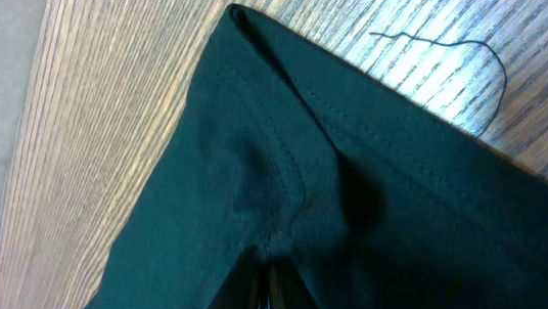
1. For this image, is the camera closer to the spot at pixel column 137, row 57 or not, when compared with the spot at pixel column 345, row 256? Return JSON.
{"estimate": false}
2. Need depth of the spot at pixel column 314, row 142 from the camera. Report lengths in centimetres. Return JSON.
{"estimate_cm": 11.2}
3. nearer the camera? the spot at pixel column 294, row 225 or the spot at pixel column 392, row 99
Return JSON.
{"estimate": "spot at pixel column 392, row 99"}
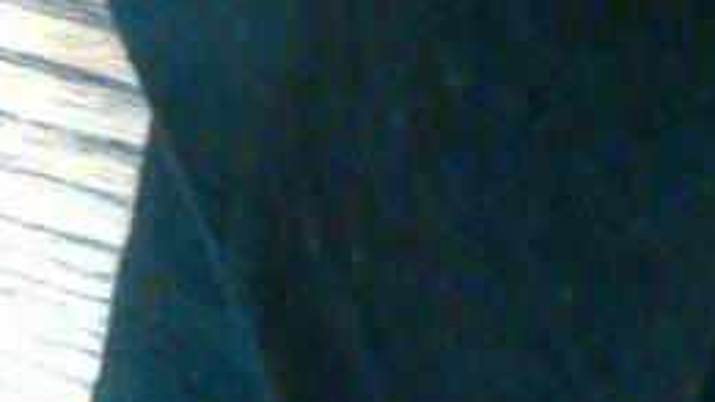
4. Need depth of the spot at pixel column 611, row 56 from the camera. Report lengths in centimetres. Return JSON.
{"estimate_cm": 6.0}
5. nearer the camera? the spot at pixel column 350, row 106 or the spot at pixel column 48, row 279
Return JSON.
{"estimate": "spot at pixel column 350, row 106"}
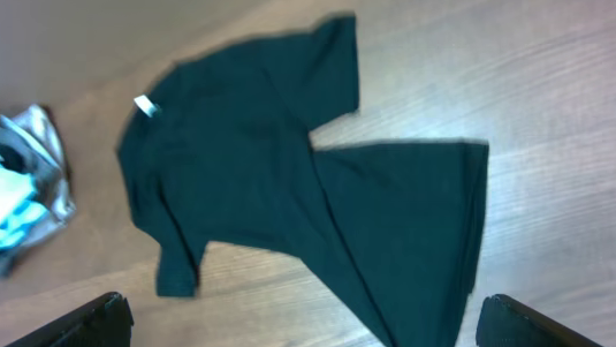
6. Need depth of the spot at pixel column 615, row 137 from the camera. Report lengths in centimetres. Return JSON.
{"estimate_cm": 41.7}
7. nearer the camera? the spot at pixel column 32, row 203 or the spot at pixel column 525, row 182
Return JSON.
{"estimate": "spot at pixel column 525, row 182"}
